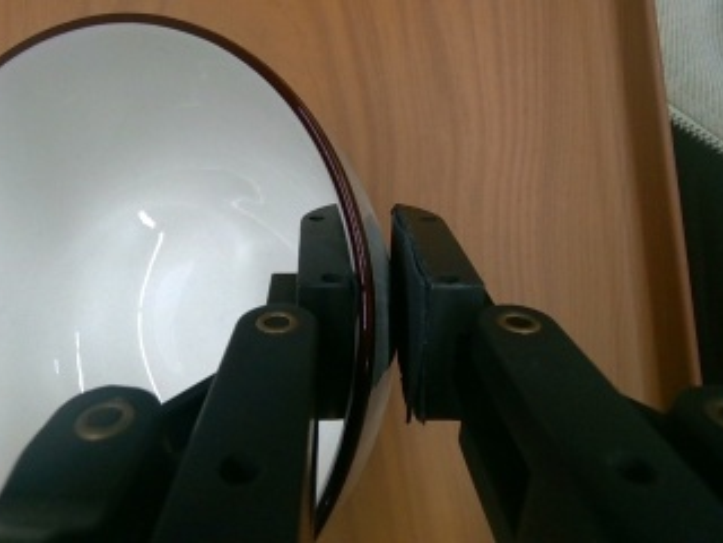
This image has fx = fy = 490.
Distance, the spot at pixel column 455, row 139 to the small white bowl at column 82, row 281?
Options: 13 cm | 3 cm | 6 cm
13 cm
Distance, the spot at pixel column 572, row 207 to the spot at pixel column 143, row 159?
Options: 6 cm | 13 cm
13 cm
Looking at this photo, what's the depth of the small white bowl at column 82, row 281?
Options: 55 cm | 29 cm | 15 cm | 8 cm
15 cm
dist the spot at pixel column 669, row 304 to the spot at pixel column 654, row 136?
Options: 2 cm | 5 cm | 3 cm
5 cm
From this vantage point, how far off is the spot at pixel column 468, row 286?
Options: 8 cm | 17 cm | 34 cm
8 cm
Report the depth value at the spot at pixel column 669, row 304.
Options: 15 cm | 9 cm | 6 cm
15 cm
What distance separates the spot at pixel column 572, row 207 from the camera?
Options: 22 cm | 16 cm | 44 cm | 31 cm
16 cm
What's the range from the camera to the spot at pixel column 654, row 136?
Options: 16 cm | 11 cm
16 cm
